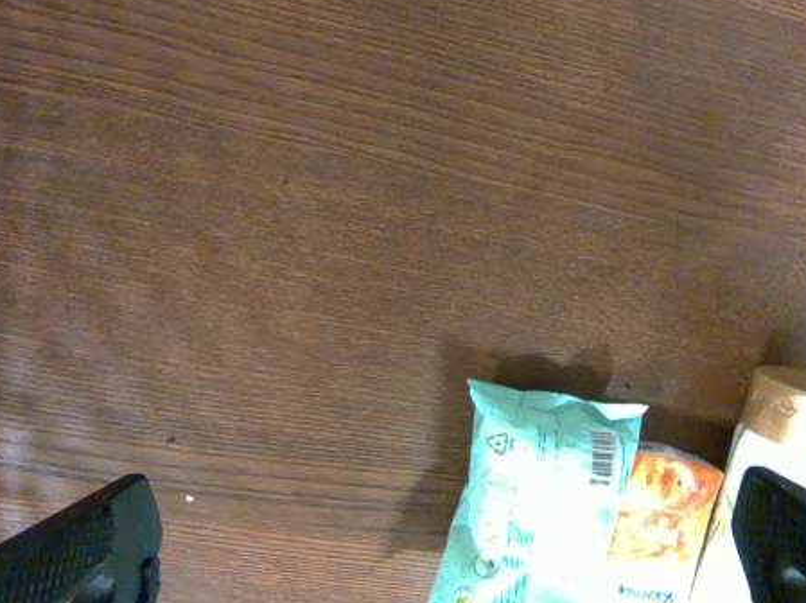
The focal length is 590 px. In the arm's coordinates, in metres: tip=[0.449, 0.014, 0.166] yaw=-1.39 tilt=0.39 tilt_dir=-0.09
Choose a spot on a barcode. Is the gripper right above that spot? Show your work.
Barcode: pixel (602, 440)
Spot straight below the gripper: (406, 340)
Gap right in the picture ≈ 0.084 m
Gap up in the picture ≈ -0.040 m
Picture right, in the arm's axes = (cos(yaw), sin(yaw)) = (cos(-1.39), sin(-1.39)) = (0.180, -0.984)
Picture up, in the arm's axes = (-sin(yaw), cos(yaw)) = (0.984, 0.180)
Move = gap right × picture right + gap up × picture up = 0.084 × (0.180, -0.984) + (-0.040) × (0.984, 0.180) = (-0.024, -0.090) m
Target = tip + move = (0.449, 0.014) + (-0.024, -0.090) = (0.425, -0.076) m
Length of the move = √((-0.024)² + (-0.090)²) = 0.093 m
Lined up (within 0.02 m)? 0.093 ≥ 0.02, so no
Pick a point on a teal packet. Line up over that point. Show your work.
Teal packet: pixel (553, 440)
Spot straight below the gripper: (406, 340)
Gap right in the picture ≈ 0.062 m
Gap up in the picture ≈ -0.039 m
Picture right, in the arm's axes = (cos(yaw), sin(yaw)) = (cos(-1.39), sin(-1.39)) = (0.180, -0.984)
Picture up, in the arm's axes = (-sin(yaw), cos(yaw)) = (0.984, 0.180)
Move = gap right × picture right + gap up × picture up = 0.062 × (0.180, -0.984) + (-0.039) × (0.984, 0.180) = (-0.027, -0.068) m
Target = tip + move = (0.449, 0.014) + (-0.027, -0.068) = (0.422, -0.054) m
Length of the move = √((-0.027)² + (-0.068)²) = 0.073 m
Already lined up (within 0.02 m)? 0.073 ≥ 0.02, so no
